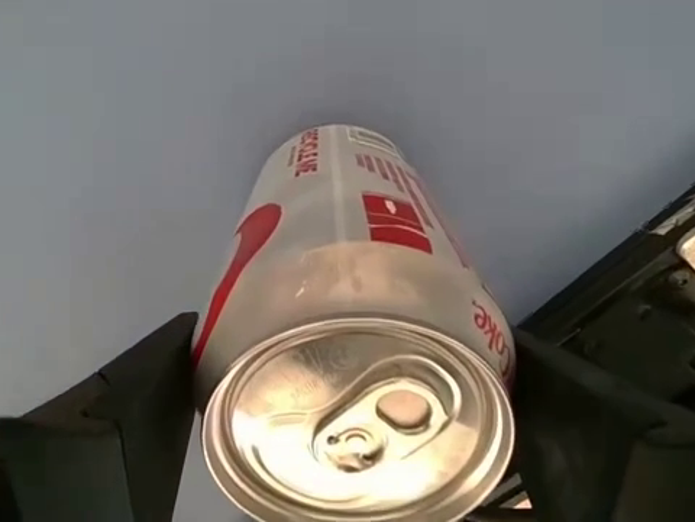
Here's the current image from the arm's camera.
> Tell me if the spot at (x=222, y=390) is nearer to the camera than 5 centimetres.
Nope
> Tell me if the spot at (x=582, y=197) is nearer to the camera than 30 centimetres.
Yep
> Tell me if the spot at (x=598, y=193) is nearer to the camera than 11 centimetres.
Nope
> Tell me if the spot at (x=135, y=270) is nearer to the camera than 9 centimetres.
Nope
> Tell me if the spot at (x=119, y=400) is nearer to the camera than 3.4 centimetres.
Nope
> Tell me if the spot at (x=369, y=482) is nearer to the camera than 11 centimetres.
Yep
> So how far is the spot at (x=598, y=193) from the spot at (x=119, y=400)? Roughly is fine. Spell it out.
Eighteen centimetres
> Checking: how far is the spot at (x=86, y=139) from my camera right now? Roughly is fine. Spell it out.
Sixteen centimetres
